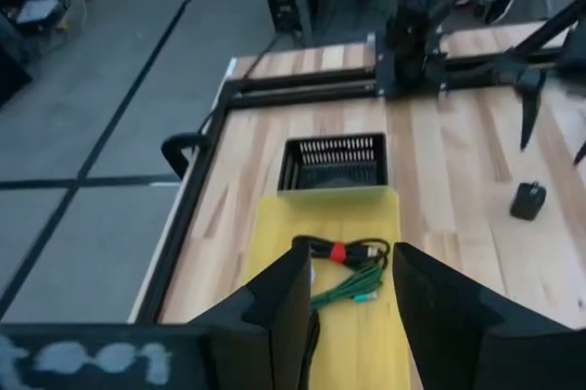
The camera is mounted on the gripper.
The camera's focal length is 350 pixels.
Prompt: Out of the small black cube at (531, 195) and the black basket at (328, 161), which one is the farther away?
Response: The black basket

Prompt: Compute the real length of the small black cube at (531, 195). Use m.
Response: Roughly 0.050 m

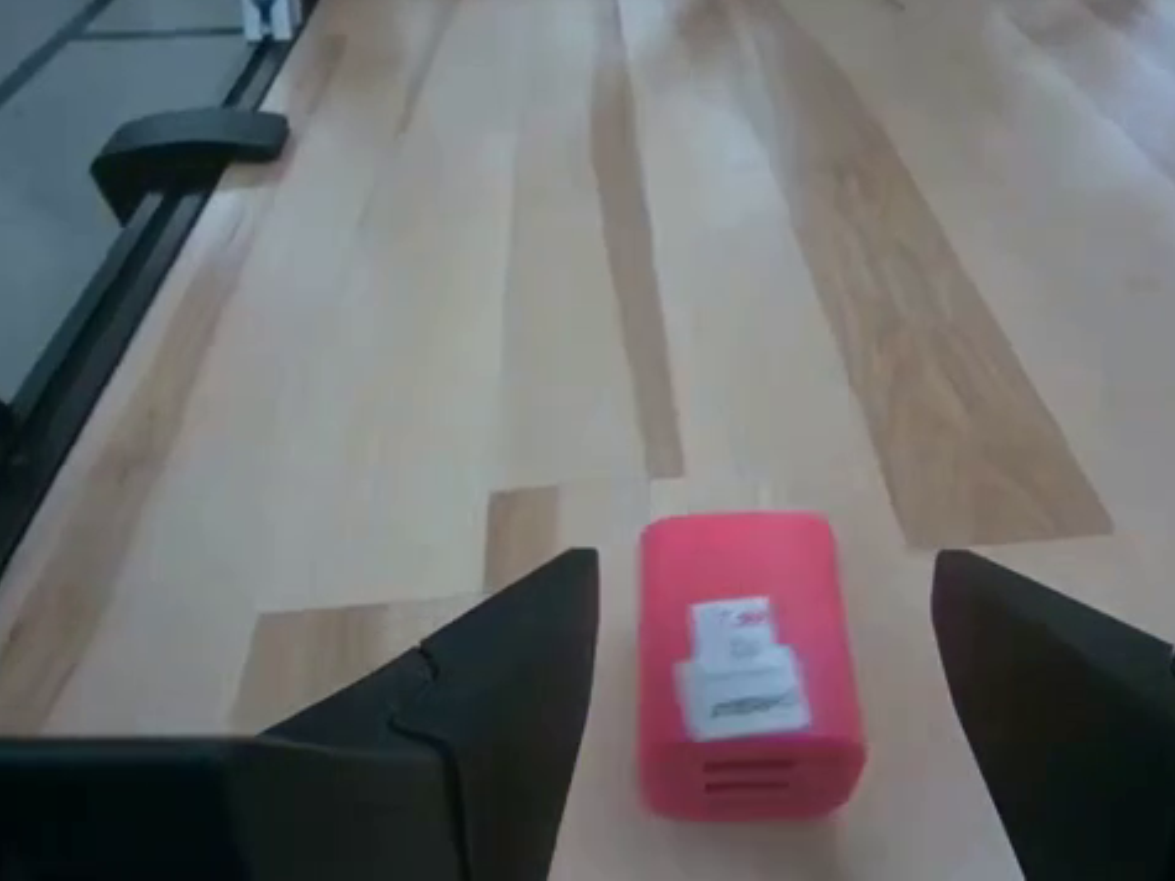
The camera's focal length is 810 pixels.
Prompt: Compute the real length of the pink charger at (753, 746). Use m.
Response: Roughly 0.047 m

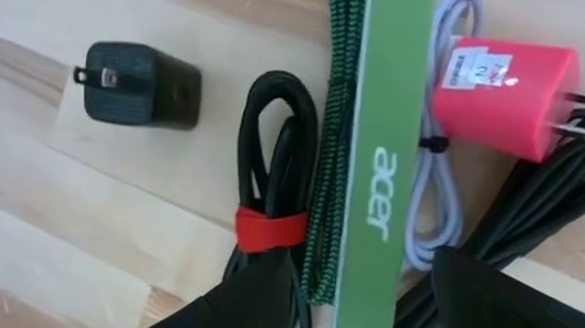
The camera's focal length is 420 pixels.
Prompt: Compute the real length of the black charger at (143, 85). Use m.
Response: Roughly 0.052 m

